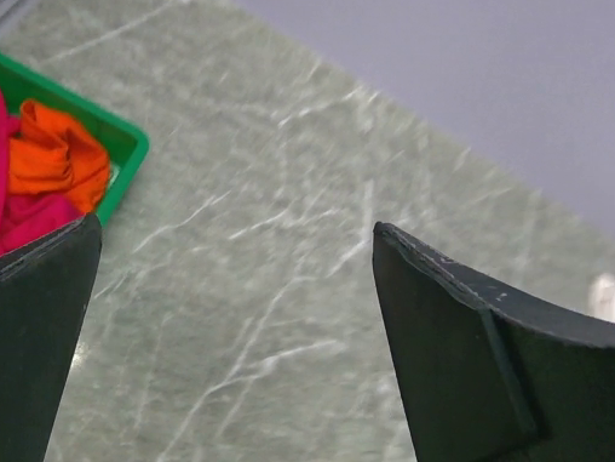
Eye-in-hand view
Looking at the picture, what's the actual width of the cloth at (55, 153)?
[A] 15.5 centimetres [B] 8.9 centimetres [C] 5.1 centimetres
B
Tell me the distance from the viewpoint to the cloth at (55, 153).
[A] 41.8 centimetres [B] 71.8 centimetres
A
